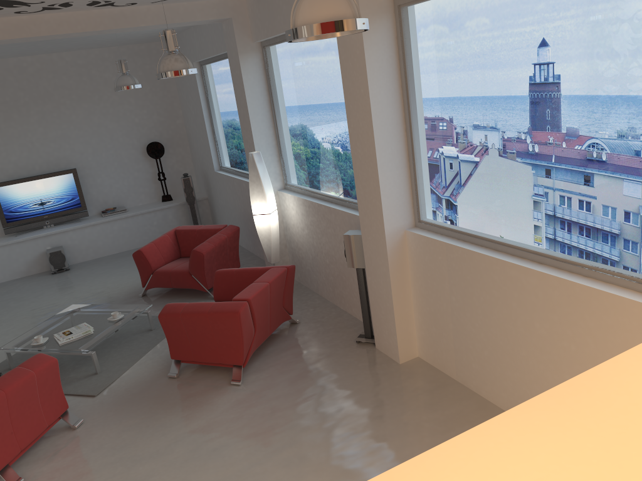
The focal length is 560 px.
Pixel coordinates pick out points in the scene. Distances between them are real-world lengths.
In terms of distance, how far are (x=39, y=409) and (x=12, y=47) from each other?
5.68m

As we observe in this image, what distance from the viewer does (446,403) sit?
428 cm

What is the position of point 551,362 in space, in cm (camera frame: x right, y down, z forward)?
(147, 78, 354)

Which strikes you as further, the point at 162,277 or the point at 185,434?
the point at 162,277

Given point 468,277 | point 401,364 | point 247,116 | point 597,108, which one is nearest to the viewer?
point 597,108

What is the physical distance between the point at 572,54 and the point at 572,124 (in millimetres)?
375

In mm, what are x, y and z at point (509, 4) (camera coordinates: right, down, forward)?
(1111, -1396, 3280)

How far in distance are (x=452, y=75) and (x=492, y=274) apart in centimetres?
141

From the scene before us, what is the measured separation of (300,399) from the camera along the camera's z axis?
182 inches

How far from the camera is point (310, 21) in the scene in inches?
93.6

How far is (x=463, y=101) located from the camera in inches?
151

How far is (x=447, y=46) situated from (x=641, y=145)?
1544mm

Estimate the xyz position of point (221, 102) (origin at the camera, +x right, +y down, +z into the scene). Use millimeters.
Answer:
(-1561, -2158, 8679)

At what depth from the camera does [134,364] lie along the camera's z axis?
18.6 ft

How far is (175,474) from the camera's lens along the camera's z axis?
12.9ft

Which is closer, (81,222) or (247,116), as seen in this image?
(247,116)

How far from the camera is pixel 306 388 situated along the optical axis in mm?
4766

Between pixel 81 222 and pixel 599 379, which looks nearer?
pixel 599 379

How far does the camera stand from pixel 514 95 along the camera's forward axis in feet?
11.2

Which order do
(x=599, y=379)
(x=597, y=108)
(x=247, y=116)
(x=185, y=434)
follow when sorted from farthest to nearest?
(x=247, y=116)
(x=185, y=434)
(x=597, y=108)
(x=599, y=379)

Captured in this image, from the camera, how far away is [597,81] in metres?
2.91

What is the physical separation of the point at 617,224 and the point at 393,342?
2373 millimetres

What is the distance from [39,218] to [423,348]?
24.8 feet
